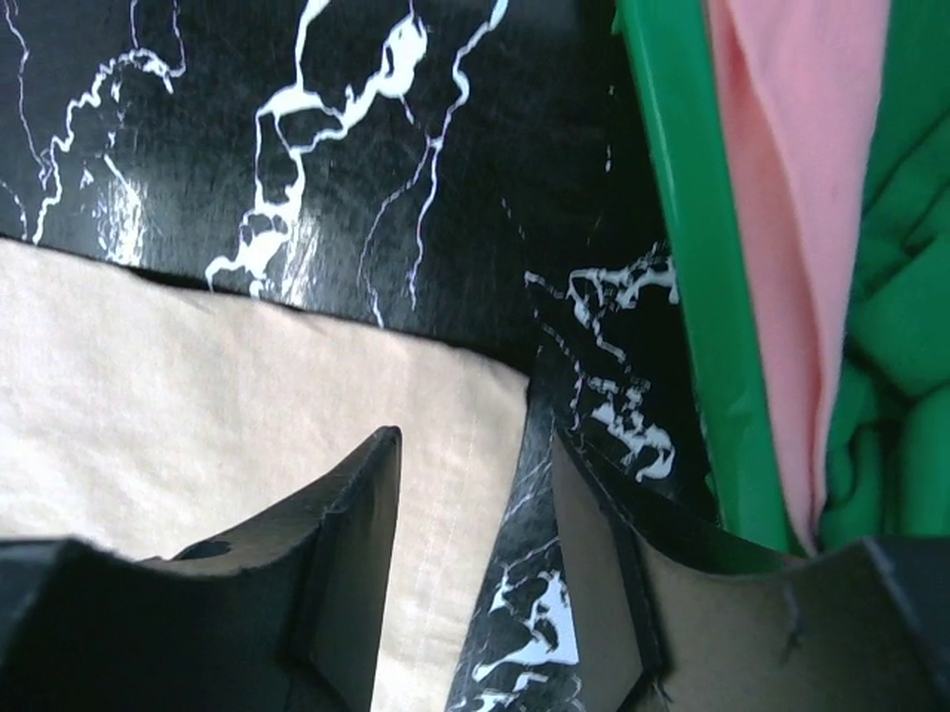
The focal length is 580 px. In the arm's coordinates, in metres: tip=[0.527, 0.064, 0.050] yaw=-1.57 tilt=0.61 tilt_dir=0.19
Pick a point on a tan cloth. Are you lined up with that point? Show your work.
Tan cloth: at (166, 411)
Where the gripper would land if lowered vertically: (490, 393)
Error right in the picture ≈ -0.115 m
Error up in the picture ≈ -0.011 m
Picture right, in the arm's axes = (cos(yaw), sin(yaw)) = (cos(-1.57), sin(-1.57)) = (0.001, -1.000)
Picture up, in the arm's axes = (-sin(yaw), cos(yaw)) = (1.000, 0.001)
Move = error right · picture right + error up · picture up = -0.115 · (0.001, -1.000) + (-0.011) · (1.000, 0.001) = (-0.011, 0.115) m
Target = tip + move = (0.527, 0.064) + (-0.011, 0.115) = (0.516, 0.179) m
Distance to move = √((-0.011)² + 0.115²) = 0.116 m
Lined up (within 0.02 m)? 0.116 ≥ 0.02, so no
